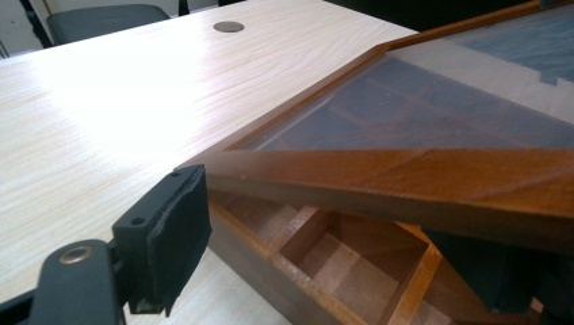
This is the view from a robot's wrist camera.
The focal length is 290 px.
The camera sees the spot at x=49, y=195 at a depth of 0.219m.
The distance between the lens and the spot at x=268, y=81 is 0.358m.
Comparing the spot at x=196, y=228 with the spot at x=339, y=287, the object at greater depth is the spot at x=339, y=287.
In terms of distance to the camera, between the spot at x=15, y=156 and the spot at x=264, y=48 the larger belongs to the spot at x=264, y=48.
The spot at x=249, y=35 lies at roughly 0.453m from the camera.
